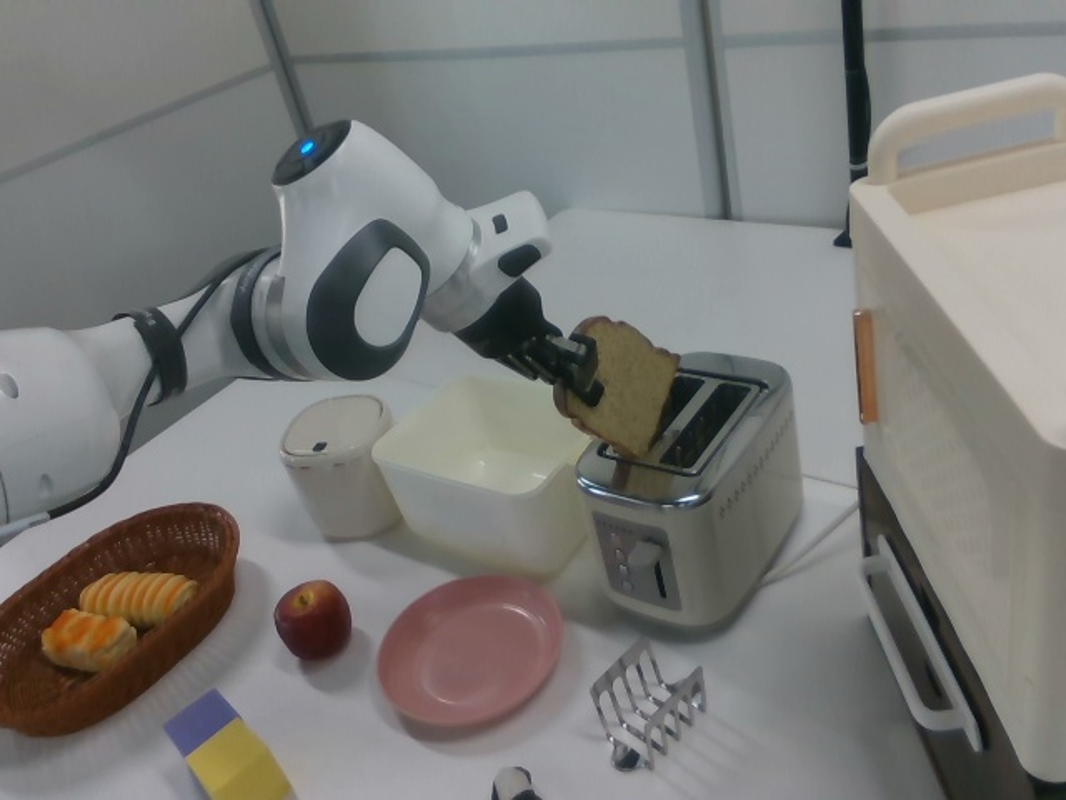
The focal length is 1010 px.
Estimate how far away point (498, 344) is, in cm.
82.3
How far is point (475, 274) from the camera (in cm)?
76.5
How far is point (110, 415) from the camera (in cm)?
56.4
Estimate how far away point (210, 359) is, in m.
0.737
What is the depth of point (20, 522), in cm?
53.5
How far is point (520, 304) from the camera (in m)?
0.816
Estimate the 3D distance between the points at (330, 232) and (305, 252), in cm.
2.2
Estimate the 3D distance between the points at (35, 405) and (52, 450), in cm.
2.5
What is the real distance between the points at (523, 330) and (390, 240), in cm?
16.6
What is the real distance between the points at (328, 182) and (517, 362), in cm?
26.9
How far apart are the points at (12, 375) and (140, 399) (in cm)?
16.5
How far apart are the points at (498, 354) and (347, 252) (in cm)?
18.9
